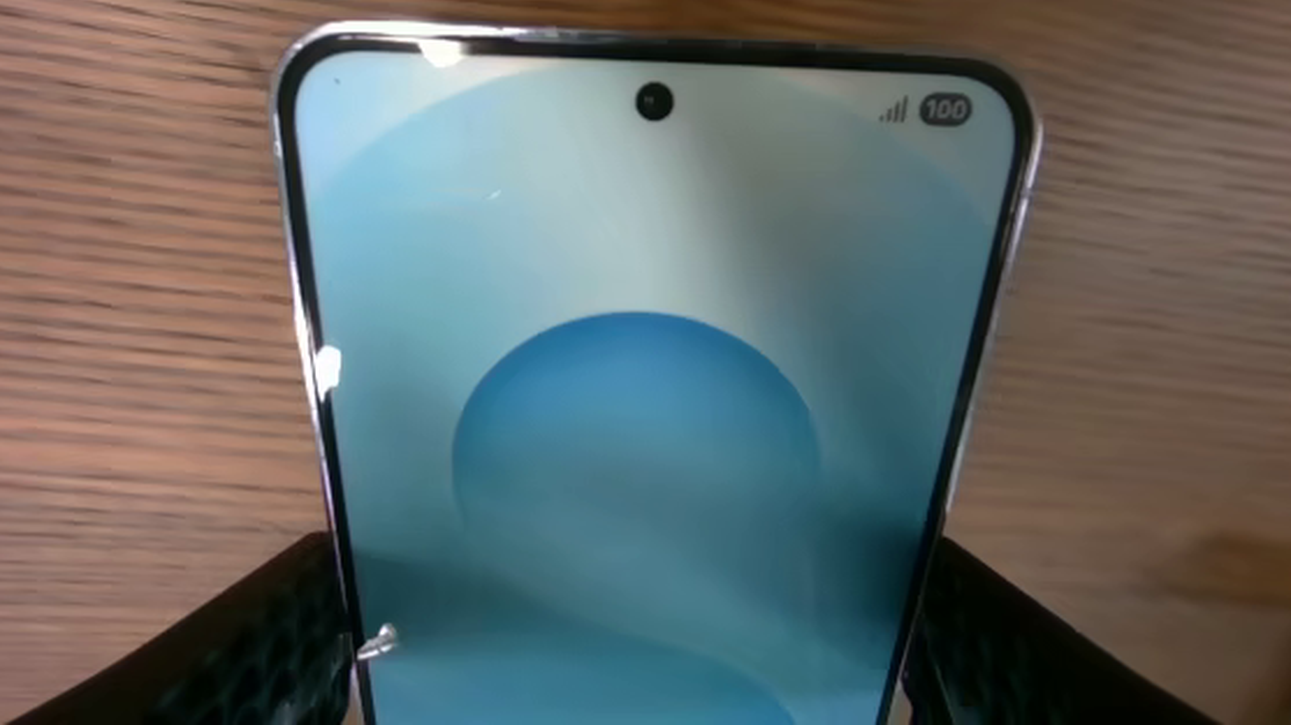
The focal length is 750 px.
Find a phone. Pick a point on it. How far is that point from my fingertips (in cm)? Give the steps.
Where the fingertips would meet: pixel (624, 575), depth ~ 9.5 cm
Phone: pixel (654, 242), depth ~ 7.1 cm
Forward = object depth - fingertip depth = 7.1 - 9.5 = -2.4 cm
Right of the fingertips ~ 0.3 cm
Down from the fingertips ~ -4.0 cm
Total distance = sqrt(forward**2 + right**2 + down**2) = sqrt((-2.4)**2 + 0.3**2 + (-4.0)**2) = 4.7 cm
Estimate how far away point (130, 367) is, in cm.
9.9
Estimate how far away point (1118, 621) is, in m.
0.135
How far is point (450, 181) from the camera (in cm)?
6.9
